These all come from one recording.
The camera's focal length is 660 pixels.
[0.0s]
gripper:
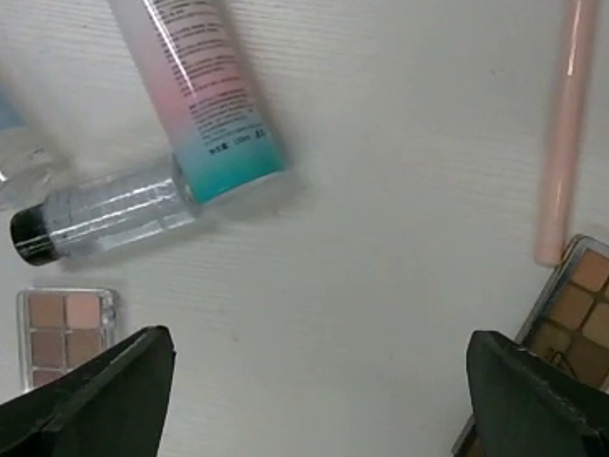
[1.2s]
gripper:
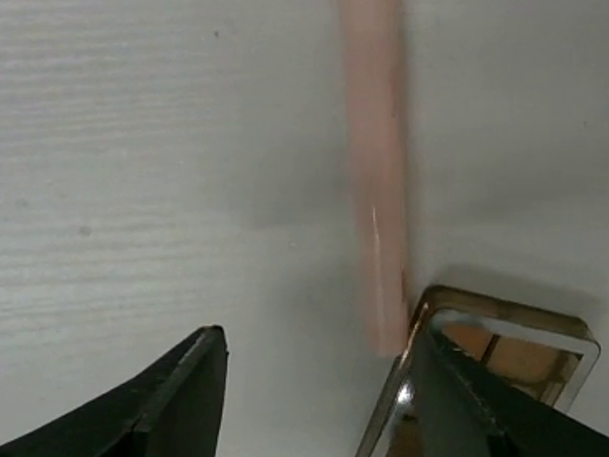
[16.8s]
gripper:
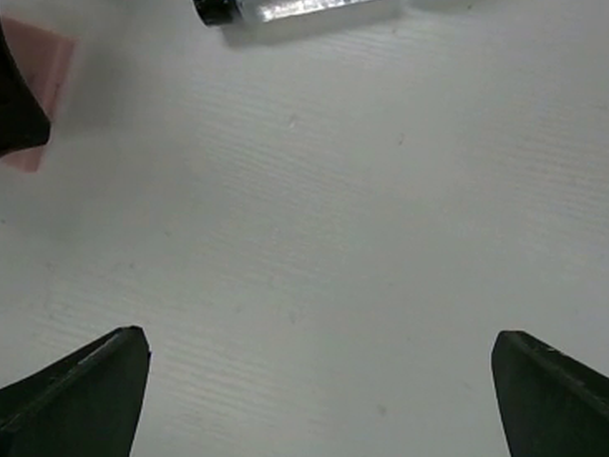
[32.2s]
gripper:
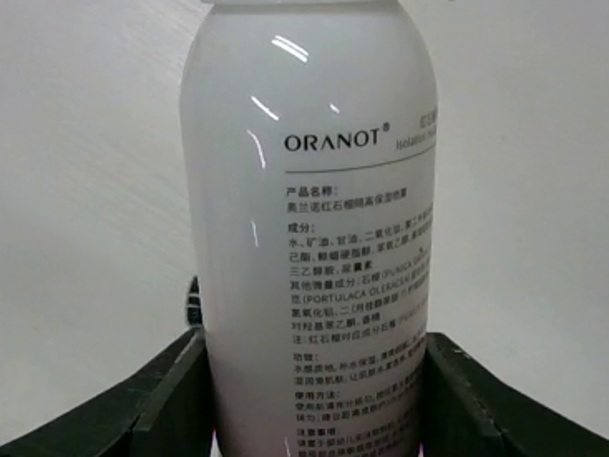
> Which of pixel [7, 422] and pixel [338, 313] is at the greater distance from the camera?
pixel [7, 422]
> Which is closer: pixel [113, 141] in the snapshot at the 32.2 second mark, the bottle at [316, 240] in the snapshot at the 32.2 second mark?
the bottle at [316, 240] in the snapshot at the 32.2 second mark
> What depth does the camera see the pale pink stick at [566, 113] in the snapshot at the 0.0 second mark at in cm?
30.1 centimetres
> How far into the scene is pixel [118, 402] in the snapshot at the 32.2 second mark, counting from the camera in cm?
9.7 centimetres
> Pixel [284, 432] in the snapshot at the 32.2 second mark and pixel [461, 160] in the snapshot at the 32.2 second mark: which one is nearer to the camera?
pixel [284, 432] in the snapshot at the 32.2 second mark
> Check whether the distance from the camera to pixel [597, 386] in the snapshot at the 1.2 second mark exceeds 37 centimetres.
no
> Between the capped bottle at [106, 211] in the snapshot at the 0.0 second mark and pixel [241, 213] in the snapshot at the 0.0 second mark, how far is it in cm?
6.5 centimetres
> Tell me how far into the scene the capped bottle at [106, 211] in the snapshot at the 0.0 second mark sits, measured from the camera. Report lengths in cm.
30.8 centimetres
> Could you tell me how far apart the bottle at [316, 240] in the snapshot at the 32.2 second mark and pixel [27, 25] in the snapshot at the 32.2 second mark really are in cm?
35.7 centimetres
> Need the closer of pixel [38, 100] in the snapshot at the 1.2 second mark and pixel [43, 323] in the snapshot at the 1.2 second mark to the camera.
pixel [38, 100] in the snapshot at the 1.2 second mark
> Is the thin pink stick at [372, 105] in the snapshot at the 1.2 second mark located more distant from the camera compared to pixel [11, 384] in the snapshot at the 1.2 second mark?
no
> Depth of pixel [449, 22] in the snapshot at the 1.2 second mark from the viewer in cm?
15.0 centimetres
